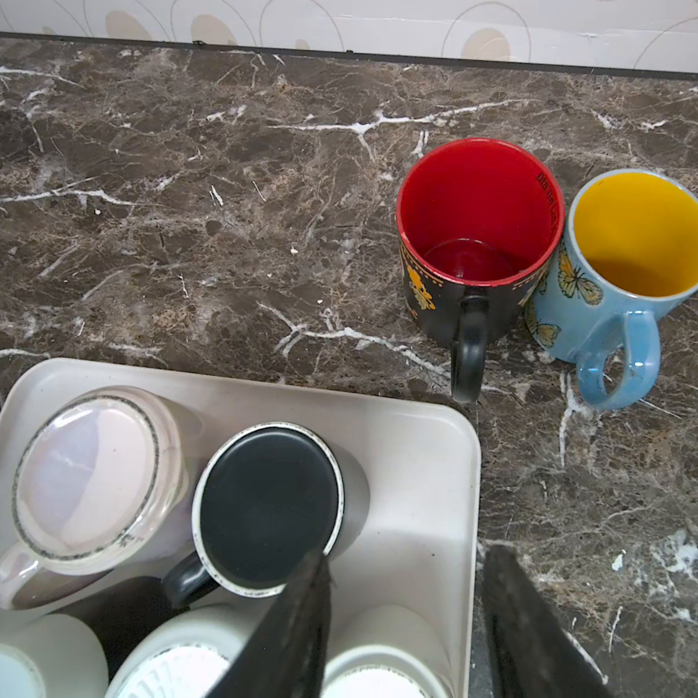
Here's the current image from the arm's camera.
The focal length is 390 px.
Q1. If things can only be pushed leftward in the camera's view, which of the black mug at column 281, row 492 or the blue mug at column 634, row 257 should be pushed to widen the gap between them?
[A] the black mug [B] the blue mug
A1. [A] the black mug

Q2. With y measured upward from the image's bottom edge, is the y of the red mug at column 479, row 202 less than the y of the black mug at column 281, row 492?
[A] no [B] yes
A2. [A] no

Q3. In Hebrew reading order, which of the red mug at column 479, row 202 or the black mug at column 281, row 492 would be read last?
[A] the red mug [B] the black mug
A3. [B] the black mug

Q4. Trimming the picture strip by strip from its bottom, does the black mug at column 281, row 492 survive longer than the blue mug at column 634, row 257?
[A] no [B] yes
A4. [A] no

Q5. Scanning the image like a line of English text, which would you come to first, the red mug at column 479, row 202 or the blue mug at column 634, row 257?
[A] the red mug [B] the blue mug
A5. [A] the red mug

